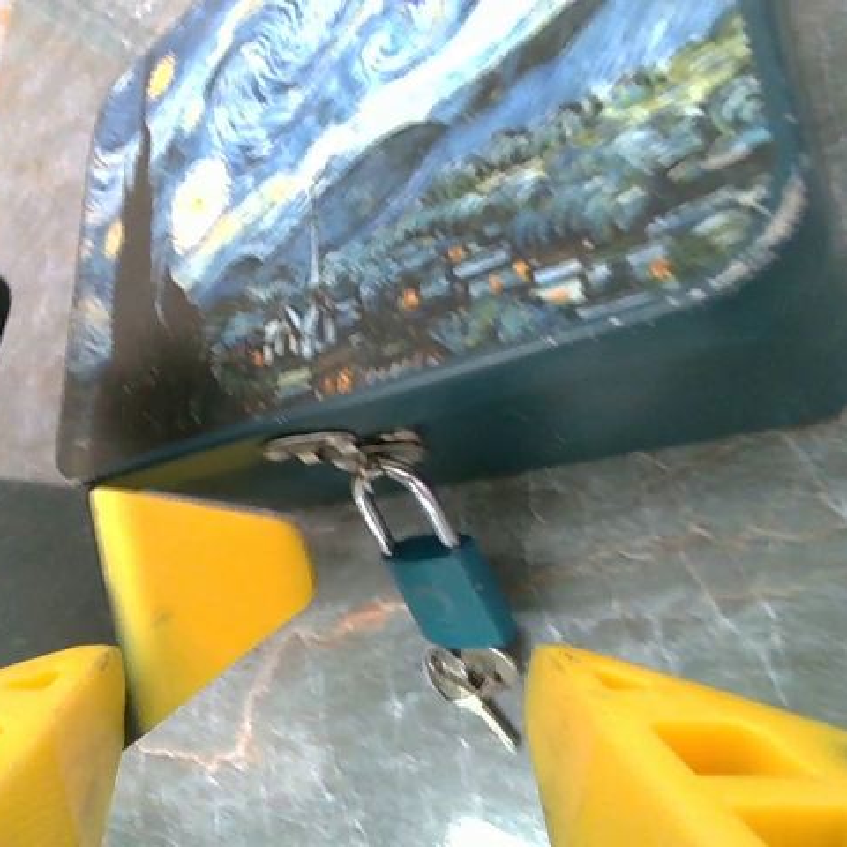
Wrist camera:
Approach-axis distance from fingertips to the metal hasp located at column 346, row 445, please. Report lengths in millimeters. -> 45
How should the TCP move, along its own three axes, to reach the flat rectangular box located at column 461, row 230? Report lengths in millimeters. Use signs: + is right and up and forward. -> 20, 52, 38
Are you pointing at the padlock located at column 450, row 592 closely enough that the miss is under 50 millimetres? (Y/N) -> Y.
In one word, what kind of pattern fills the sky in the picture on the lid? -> Swirls
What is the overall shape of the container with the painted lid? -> Rectangular with rounded corners
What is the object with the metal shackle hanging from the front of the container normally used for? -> Locking things securely
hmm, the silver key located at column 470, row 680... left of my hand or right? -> right
